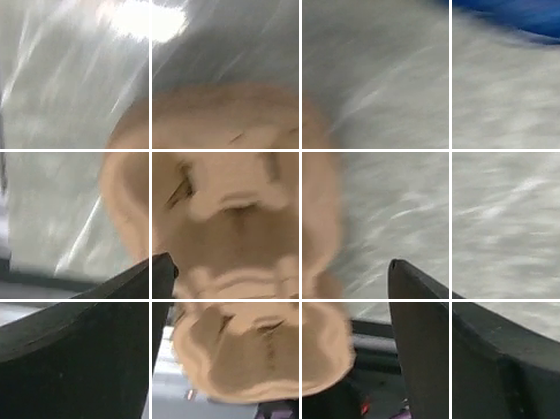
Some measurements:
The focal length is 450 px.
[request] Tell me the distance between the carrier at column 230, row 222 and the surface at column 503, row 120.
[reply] around 6.8 inches
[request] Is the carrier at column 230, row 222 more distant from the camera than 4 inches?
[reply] yes
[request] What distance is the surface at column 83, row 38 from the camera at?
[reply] around 8.9 inches
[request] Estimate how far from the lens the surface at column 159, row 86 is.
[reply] around 9.6 inches
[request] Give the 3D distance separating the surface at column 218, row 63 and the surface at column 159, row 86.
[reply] around 1.4 inches
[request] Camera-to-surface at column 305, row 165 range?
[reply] around 7.7 inches
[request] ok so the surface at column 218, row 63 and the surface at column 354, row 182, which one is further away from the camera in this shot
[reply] the surface at column 354, row 182
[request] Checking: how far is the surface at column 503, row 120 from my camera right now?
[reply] around 10.5 inches
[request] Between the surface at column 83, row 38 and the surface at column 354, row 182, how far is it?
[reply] around 6.7 inches
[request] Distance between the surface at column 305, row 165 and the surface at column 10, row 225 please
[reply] around 8.3 inches
